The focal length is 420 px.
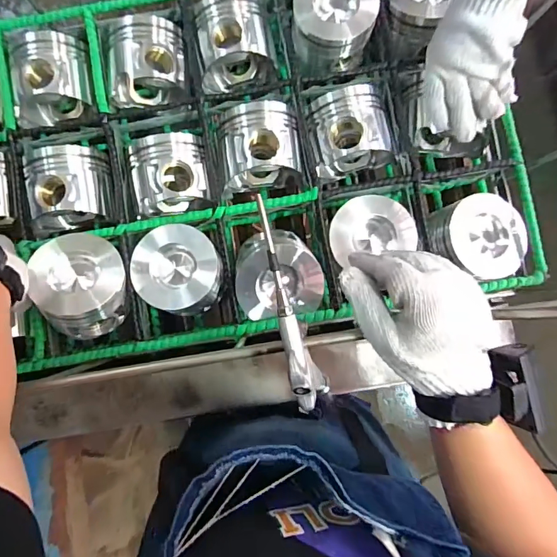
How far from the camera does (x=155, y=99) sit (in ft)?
2.003

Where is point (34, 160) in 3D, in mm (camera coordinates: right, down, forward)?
(-324, -156, 537)

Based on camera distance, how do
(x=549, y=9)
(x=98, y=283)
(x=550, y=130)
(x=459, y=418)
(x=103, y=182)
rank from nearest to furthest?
1. (x=459, y=418)
2. (x=98, y=283)
3. (x=103, y=182)
4. (x=549, y=9)
5. (x=550, y=130)

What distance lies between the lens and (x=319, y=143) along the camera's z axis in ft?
1.829

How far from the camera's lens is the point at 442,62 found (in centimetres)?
49.8

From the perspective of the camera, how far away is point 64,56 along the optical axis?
55.5 cm

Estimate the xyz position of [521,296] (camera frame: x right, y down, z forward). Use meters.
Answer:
(0.358, 0.025, 0.649)

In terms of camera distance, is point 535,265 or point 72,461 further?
point 72,461

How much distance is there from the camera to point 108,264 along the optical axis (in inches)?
20.17

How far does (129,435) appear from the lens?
1259 millimetres

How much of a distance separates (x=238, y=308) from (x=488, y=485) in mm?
314

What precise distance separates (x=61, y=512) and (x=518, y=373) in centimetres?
109.6

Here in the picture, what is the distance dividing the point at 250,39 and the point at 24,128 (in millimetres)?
333

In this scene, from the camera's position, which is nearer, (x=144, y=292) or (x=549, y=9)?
(x=144, y=292)

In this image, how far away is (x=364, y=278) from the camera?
362 mm

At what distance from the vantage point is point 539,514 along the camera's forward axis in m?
0.353

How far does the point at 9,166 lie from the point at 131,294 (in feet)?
0.789

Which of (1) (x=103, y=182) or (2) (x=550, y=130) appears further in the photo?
(2) (x=550, y=130)

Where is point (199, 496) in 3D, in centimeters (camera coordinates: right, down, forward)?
(-4.8, 13.2, 25.6)

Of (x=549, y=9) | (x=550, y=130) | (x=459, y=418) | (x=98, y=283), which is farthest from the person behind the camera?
(x=550, y=130)

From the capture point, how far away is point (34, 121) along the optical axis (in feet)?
1.885

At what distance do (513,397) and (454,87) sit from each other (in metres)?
0.348

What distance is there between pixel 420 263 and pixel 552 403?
1.463 meters
